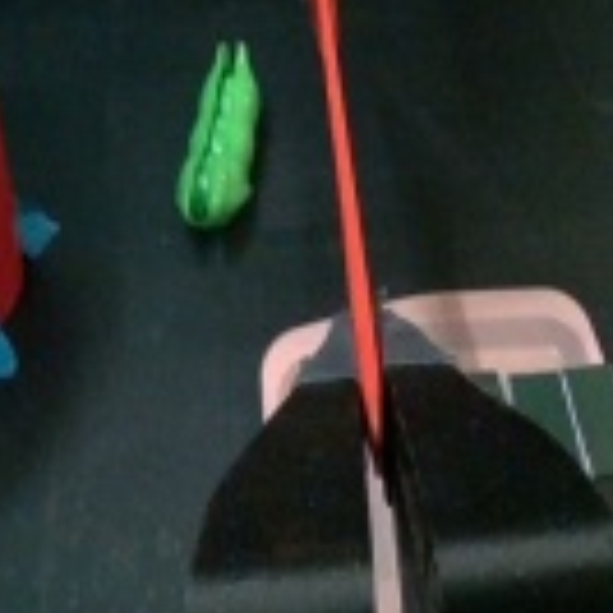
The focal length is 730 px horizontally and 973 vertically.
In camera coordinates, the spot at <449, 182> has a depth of 40.8 centimeters.
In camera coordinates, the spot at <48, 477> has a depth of 32.7 centimeters.
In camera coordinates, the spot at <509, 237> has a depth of 38.5 centimeters.
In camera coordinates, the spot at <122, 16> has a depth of 49.1 centimeters.
